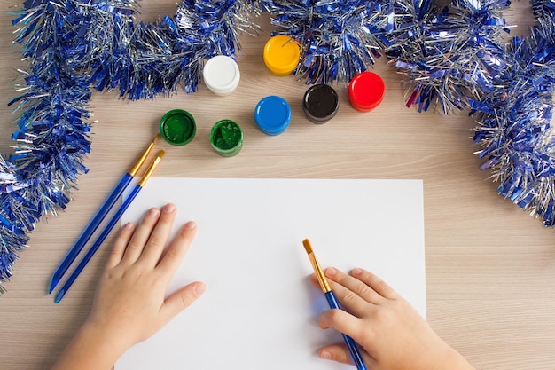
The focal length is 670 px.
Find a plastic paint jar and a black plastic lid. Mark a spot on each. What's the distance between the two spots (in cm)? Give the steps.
Plastic paint jar: at (281, 55), depth ≈ 63.9 cm
Black plastic lid: at (320, 103), depth ≈ 63.2 cm
Gap across the image ≈ 5.9 cm
Depth gap = 63.9 - 63.2 = 0.7 cm
Distance = √(gap across the image² + depth gap²) = √(5.9² + 0.7²) = 5.9 cm
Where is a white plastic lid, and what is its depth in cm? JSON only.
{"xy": [221, 74], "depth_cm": 63.6}
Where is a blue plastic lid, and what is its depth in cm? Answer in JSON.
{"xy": [272, 114], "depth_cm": 63.7}
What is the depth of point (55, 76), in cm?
63.6
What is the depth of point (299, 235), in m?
0.64
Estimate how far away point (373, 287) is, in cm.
62.6
